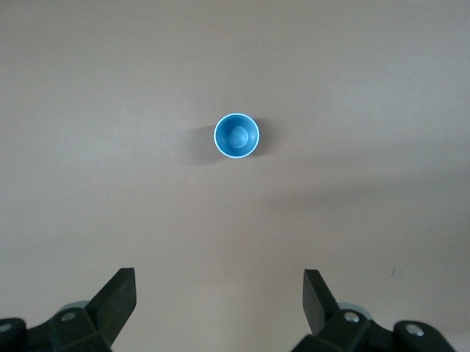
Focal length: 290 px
Query: Hey, how wide's the blue cup (cm)? Digits only.
Result: 8.6
Query: Estimate the camera's range to the blue cup. Give it in cm. Digits only.
Result: 58.9
